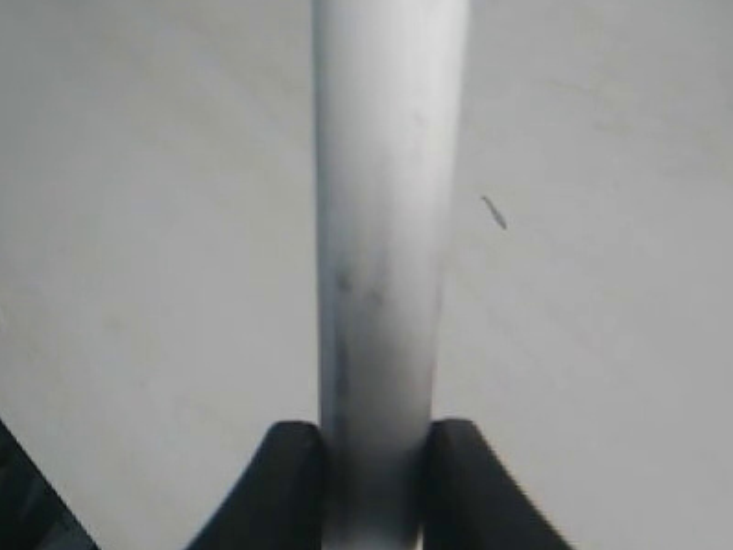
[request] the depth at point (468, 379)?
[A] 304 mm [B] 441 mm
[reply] [A] 304 mm
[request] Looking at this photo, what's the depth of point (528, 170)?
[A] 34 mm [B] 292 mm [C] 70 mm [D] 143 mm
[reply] [B] 292 mm
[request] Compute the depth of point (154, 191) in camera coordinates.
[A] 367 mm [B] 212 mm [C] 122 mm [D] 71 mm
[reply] [A] 367 mm
